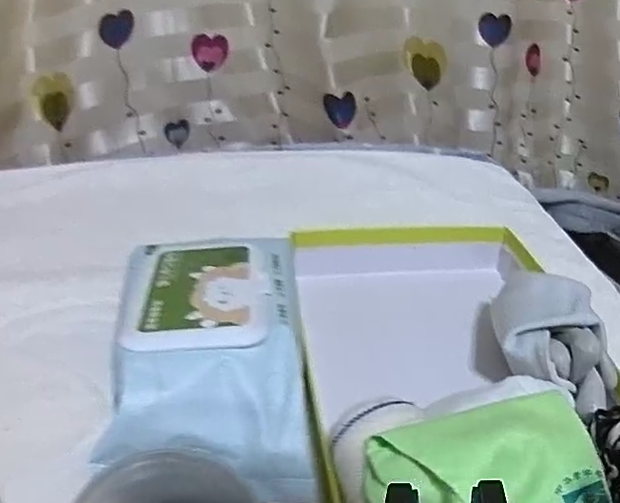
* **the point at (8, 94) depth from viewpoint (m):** 0.62
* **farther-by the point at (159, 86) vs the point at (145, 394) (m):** 0.48
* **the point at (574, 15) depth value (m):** 0.76
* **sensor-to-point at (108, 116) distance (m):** 0.69
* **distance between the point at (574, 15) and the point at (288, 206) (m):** 0.58
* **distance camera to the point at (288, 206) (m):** 0.48
